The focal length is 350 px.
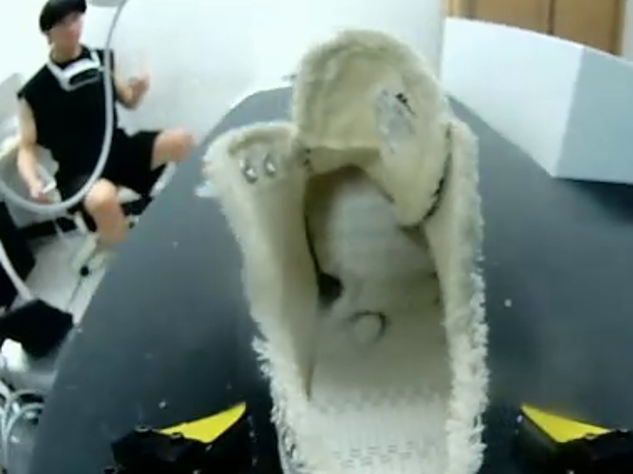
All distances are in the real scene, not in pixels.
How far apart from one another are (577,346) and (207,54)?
5.247 feet

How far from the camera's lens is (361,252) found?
0.201 meters

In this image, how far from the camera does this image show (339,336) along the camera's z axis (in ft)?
0.534

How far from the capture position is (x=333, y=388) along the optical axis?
0.141m

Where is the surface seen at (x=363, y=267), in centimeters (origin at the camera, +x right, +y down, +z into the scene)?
(2.6, 1.7, 19.5)

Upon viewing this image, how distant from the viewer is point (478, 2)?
1006 millimetres

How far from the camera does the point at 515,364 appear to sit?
144 millimetres

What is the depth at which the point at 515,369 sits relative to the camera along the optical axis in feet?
0.465

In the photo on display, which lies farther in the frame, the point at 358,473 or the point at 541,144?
the point at 541,144

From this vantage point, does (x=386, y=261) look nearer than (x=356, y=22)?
Yes

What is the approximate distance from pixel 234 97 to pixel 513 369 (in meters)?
1.561

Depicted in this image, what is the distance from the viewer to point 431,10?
1166 mm

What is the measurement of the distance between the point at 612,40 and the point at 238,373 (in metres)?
1.755

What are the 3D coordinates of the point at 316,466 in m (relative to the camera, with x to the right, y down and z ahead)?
(-0.003, 0.065, 0.087)

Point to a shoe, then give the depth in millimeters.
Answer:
[368,327], 164 millimeters

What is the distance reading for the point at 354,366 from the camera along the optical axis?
14.8cm

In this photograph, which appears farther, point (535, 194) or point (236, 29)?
point (236, 29)

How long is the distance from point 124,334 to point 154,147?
1232 mm
